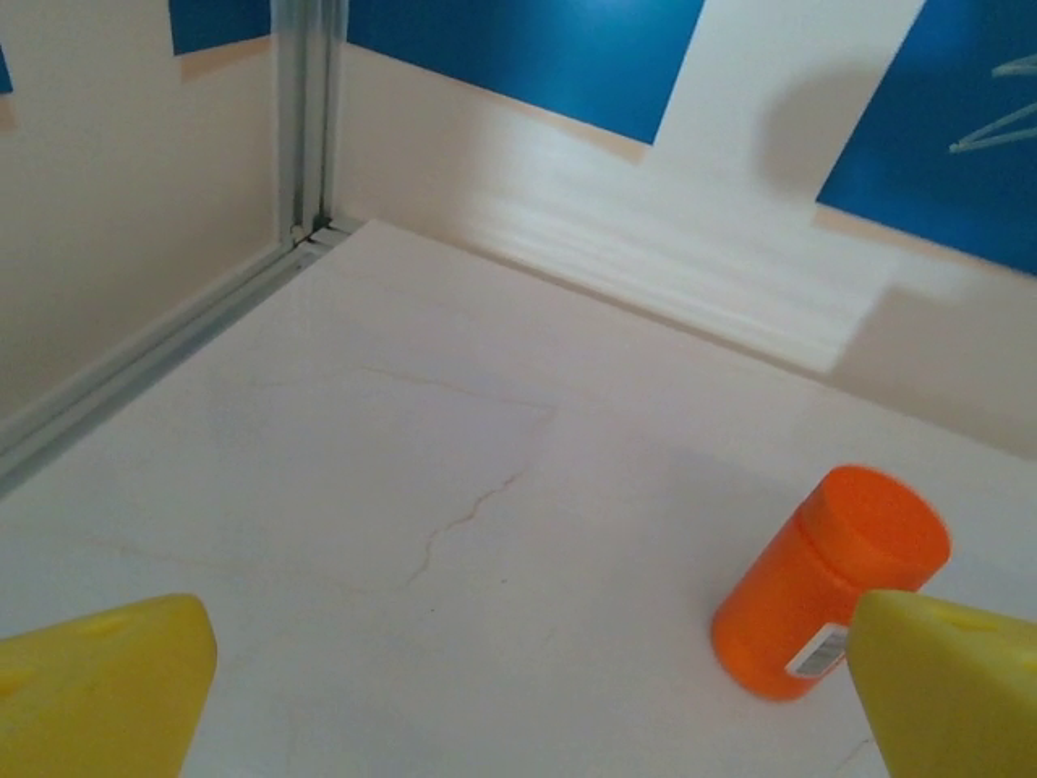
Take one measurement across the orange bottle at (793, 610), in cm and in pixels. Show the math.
Real size ≈ 11.5 cm
Endpoints: (730, 674), (912, 492)
Apparent size = √((912 − 730)² + (674 − 492)²) = 257 px
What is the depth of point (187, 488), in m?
0.306
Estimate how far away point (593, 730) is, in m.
0.264
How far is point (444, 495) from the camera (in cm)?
34.0
